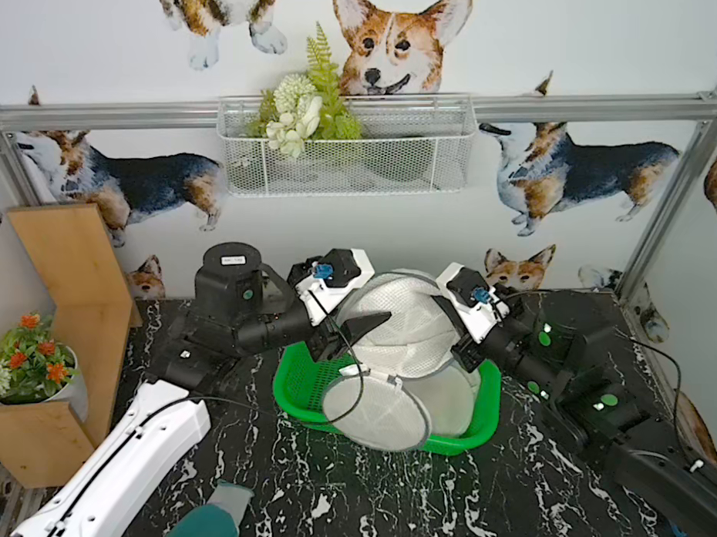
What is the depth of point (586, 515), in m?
0.927
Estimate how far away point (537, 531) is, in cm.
91.3
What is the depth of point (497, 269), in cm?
124.4
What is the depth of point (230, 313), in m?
0.558
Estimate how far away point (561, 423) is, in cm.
57.1
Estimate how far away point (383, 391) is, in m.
0.757
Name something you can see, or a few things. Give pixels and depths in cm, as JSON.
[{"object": "wooden shelf", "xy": [76, 260], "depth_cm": 105.0}, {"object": "white artificial flowers with fern", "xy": [300, 109], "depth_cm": 80.7}, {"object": "green work glove", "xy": [200, 535], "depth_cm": 91.1}]
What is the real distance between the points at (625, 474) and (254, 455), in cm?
61.8
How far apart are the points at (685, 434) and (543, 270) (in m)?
0.425
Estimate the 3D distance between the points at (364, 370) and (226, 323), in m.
0.251
